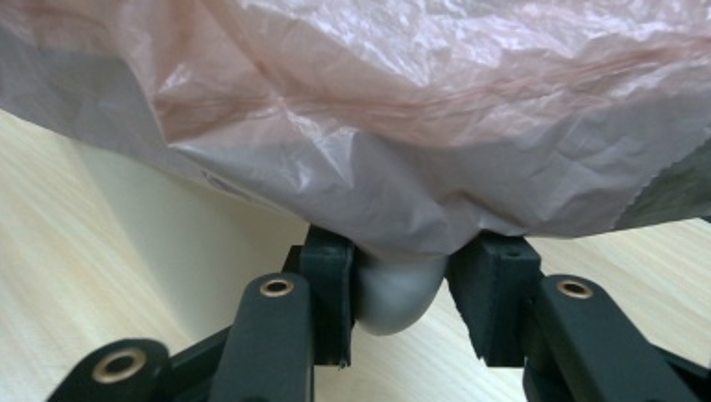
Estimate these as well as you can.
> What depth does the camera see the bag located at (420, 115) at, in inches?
Maybe 2.7 in.
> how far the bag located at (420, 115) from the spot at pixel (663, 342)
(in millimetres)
roughly 340 mm
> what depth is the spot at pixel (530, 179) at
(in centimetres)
I'd say 6.9 cm.
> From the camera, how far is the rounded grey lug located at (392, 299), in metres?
Close to 0.088 m.
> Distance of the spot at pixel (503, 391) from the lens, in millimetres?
It's roughly 265 mm from the lens.
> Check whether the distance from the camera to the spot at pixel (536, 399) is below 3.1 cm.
nope
